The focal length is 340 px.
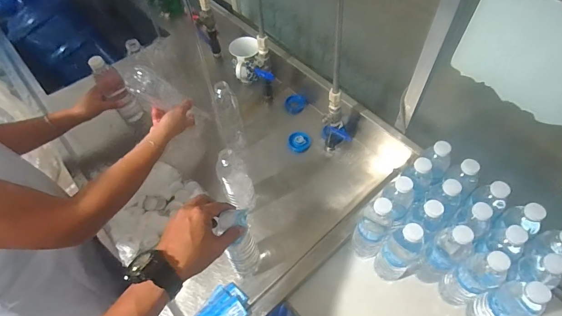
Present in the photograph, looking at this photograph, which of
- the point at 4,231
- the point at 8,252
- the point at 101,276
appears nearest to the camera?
the point at 4,231

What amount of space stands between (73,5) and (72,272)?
0.960 metres

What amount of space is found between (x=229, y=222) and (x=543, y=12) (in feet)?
1.821

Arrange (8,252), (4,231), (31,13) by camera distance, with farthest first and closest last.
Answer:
(31,13) → (8,252) → (4,231)

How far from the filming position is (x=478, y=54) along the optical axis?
574 millimetres

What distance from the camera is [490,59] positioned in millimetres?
565

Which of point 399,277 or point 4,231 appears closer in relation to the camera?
point 4,231

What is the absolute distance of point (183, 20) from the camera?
1344 millimetres

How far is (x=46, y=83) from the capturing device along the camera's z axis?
1.253 m

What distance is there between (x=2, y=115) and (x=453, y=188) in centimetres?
149.0

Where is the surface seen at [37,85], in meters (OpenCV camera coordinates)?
(-0.768, -0.230, 1.085)

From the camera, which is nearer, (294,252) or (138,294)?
(138,294)

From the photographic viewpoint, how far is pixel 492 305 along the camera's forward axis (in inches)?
23.86

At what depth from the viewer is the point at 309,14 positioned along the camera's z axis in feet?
3.062

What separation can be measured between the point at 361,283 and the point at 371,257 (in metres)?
0.064

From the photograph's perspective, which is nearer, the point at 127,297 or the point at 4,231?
the point at 127,297

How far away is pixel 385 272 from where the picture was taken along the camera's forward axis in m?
0.747

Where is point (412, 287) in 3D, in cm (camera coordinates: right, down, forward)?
(28.7, 28.2, 74.0)

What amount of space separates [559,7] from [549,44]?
51 millimetres

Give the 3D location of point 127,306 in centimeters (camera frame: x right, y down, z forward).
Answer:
(-18.6, 18.1, 41.8)

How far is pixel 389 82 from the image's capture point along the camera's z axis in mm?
857

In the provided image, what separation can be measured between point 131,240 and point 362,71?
2.309ft

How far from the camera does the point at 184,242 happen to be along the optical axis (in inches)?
18.73
